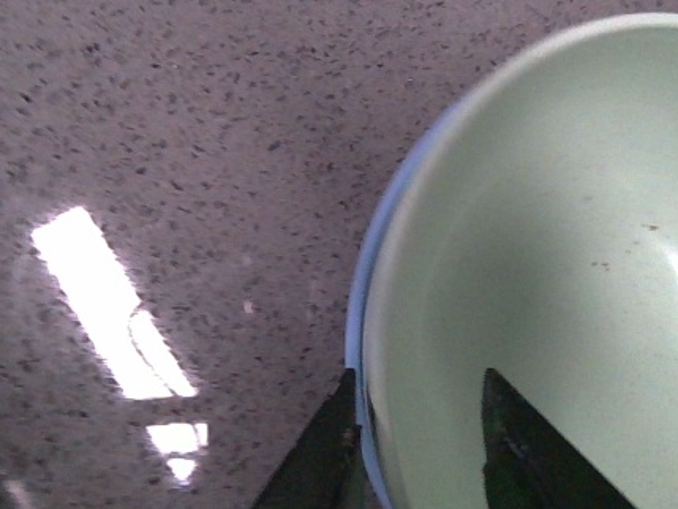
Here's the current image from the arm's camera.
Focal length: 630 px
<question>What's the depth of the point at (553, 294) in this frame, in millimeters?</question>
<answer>Looks like 154 millimeters.</answer>
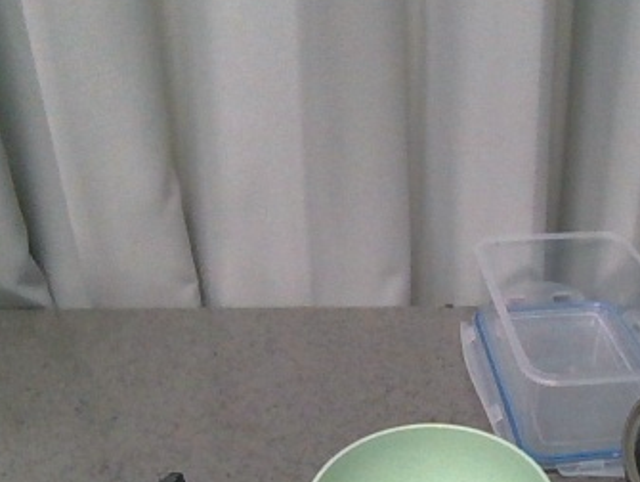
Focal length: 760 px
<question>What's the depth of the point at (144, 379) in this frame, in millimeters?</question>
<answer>Looks like 617 millimeters.</answer>
